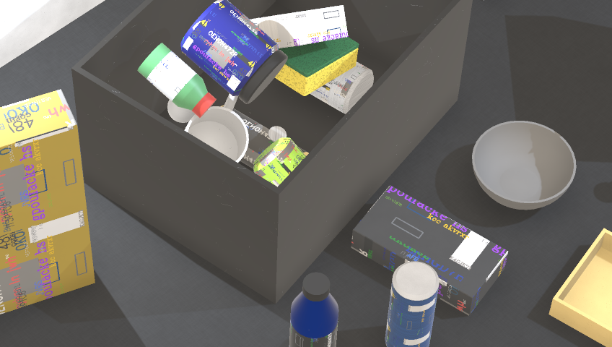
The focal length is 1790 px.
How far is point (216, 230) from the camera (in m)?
2.123
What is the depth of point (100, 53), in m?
2.105
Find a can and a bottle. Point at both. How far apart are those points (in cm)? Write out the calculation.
Can: at (411, 305), depth ≈ 201.5 cm
Bottle: at (176, 80), depth ≈ 211.6 cm
Gap across the image ≈ 37.4 cm
Depth gap = 211.6 - 201.5 = 10.1 cm
Total distance = √(gap across the image² + depth gap²) = √(37.4² + 10.1²) = 38.7 cm
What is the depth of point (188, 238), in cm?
217.9
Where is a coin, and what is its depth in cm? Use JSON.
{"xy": [276, 133], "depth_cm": 223.5}
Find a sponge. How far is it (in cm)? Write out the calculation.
Location: (317, 63)
Opposite edges: (277, 74), (356, 61)
Span in pixels = √((356 - 277)² + (74 - 61)²) = 80 px
Physical span ≈ 10.7 cm
Distance from the camera = focal length · physical span / span in pixels = 1790 · 10.7 / 80 = 239.4 cm
